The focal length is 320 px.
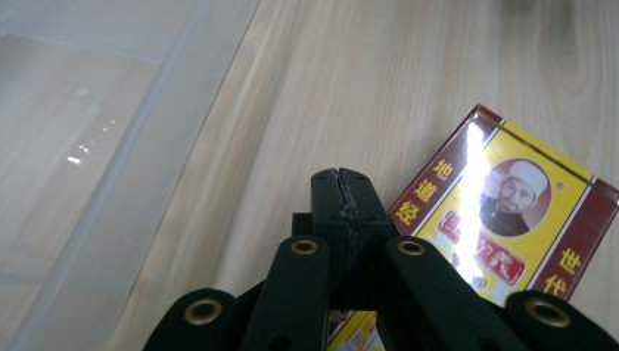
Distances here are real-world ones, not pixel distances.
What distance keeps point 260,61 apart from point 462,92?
0.103m

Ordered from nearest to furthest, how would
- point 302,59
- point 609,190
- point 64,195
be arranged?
point 609,190 < point 64,195 < point 302,59

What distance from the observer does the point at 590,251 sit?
0.100 meters

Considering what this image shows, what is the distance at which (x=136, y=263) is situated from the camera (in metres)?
0.123

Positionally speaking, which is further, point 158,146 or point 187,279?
point 158,146

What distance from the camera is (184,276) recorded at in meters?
0.121

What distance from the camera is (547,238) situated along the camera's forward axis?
4.00 inches

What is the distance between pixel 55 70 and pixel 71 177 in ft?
0.210

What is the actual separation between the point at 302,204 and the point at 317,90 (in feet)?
0.193

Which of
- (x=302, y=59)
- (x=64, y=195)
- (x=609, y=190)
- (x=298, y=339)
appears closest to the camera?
(x=298, y=339)

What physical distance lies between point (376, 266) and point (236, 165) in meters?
0.084

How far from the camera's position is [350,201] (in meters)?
0.086

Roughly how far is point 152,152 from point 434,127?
5.08 inches

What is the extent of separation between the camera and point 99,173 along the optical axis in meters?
0.138

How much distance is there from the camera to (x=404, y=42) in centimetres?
17.1

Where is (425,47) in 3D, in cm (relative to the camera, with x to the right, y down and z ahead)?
(6.2, -6.8, 16.9)

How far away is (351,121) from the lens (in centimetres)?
15.0

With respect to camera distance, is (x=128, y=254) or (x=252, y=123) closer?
(x=128, y=254)

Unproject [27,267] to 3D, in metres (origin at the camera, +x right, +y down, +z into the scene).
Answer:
(-0.109, 0.035, 0.122)

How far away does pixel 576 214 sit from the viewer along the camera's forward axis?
4.14 inches

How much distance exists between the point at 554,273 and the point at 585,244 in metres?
0.015

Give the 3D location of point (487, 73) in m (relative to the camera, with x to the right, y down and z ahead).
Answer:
(0.091, -0.053, 0.163)
